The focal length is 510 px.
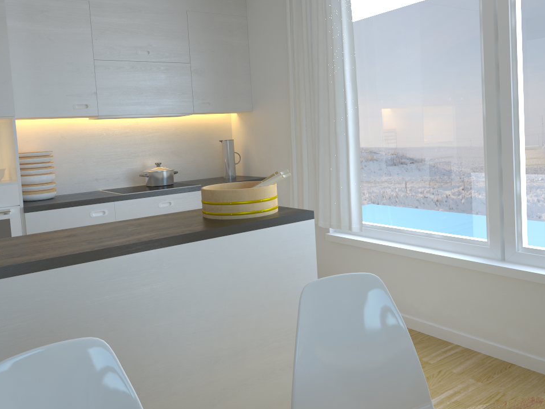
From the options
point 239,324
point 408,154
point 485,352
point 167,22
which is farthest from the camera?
point 167,22

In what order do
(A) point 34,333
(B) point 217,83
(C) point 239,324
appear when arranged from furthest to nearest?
(B) point 217,83
(C) point 239,324
(A) point 34,333

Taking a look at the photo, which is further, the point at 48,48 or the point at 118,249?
the point at 48,48

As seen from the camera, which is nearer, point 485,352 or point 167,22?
point 485,352

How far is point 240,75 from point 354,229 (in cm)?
182

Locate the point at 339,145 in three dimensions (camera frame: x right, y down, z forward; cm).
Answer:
(48, -42, 358)

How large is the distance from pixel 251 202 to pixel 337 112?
58.1 inches

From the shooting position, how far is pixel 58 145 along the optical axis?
399cm

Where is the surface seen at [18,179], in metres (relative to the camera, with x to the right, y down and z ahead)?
(-1.68, -0.16, 3.33)

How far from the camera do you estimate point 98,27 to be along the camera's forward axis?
3706 mm

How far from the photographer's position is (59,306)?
1.80m

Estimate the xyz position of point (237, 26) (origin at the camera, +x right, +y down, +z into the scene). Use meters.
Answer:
(-0.31, -1.59, 4.41)

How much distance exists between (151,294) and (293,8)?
2700 millimetres

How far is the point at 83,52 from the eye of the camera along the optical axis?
3.66 meters

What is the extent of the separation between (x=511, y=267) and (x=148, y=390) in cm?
193

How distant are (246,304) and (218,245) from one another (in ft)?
1.01

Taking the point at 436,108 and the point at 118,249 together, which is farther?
the point at 436,108

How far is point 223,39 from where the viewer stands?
14.2 ft

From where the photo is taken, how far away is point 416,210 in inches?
132

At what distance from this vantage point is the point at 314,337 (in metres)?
1.48

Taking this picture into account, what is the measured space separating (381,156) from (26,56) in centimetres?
257

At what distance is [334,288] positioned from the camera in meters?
1.52

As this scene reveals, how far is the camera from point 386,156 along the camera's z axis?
3.49m
